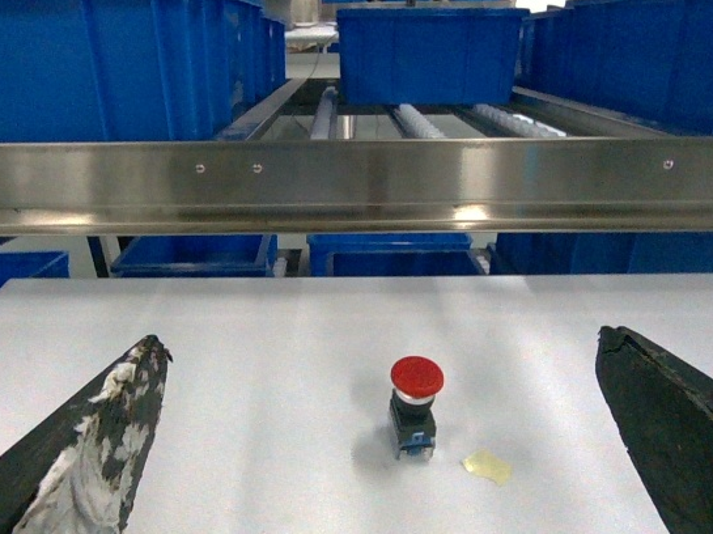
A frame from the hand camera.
Wider than 2 cm? I mean the red button at <416, 376>. Format: JSON
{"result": true}
What distance is the red button at <416, 376> from the camera at, in centimeters? Format: JSON
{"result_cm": 38.1}
